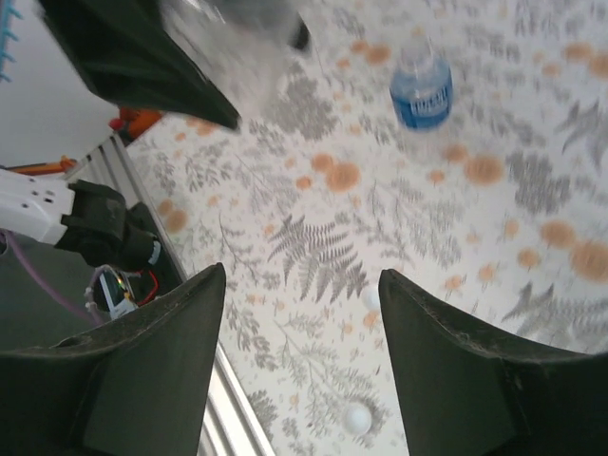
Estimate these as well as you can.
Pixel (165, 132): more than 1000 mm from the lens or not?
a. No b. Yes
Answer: a.
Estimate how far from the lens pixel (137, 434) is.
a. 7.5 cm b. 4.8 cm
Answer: a.
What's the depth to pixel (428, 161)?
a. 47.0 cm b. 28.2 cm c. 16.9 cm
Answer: a.
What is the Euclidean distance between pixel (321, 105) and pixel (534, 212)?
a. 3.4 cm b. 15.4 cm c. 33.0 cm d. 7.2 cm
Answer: c.
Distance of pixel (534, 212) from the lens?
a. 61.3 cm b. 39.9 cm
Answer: b.
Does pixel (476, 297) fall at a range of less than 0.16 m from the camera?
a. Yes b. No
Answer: b.
